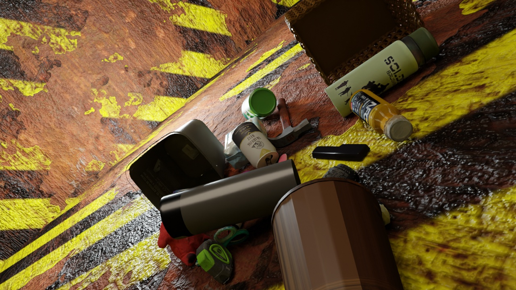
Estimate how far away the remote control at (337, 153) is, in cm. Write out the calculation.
Edges: (311, 152), (368, 152)
Real size across the line of sight ≈ 10.5 cm
Apparent size = 368 - 311 = 57 px
Focal length ≈ 370 px
Distance from the camera = focal length * real size / apparent size = 370 * 10.5 / 57 = 68.2 cm
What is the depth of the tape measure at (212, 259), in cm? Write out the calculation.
Edges: (197, 248), (231, 276)
Real size across the line of sight ≈ 7.3 cm
Apparent size = sqrt((231 - 197)^2 + (276 - 248)^2) = 44 px
Distance from the camera = focal length * real size / apparent size = 370 * 7.3 / 44 = 61.4 cm
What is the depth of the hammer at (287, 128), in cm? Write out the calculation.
Edges: (277, 100), (310, 129)
Real size across the line of sight ≈ 12.0 cm
Apparent size = sqrt((310 - 277)^2 + (129 - 100)^2) = 44 px
Distance from the camera = focal length * real size / apparent size = 370 * 12.0 / 44 = 100.9 cm
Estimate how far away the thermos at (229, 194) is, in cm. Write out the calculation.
Edges: (161, 221), (300, 181)
Real size across the line of sight ≈ 25.1 cm
Apparent size = sqrt((300 - 161)^2 + (221 - 181)^2) = 145 px
Distance from the camera = focal length * real size / apparent size = 370 * 25.1 / 145 = 64.0 cm
